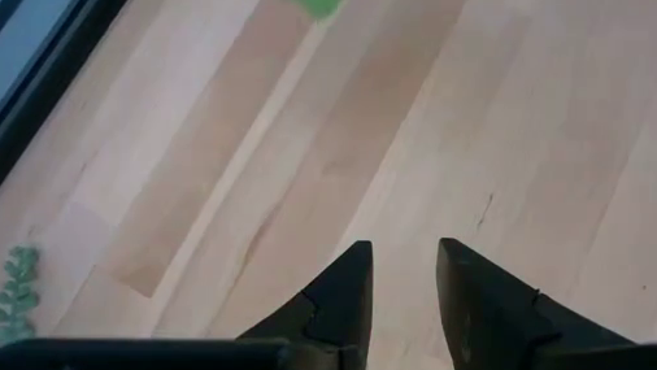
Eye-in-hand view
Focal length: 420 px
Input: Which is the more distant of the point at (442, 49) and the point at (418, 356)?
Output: The point at (442, 49).
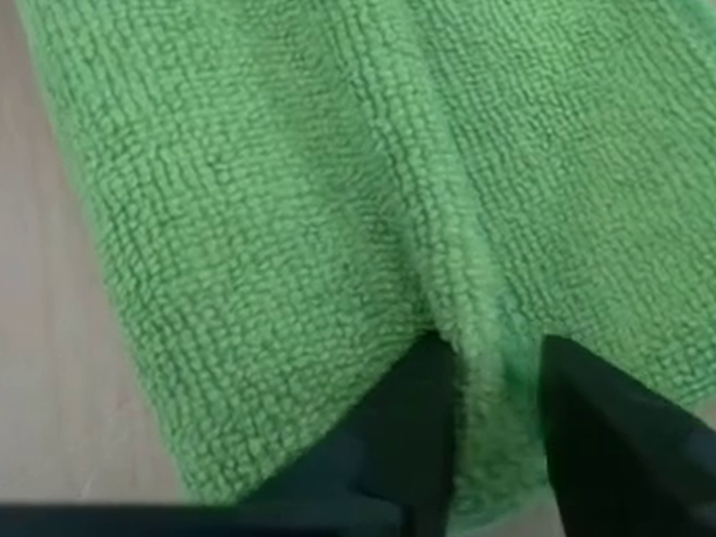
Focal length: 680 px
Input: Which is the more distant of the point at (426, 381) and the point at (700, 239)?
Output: The point at (700, 239).
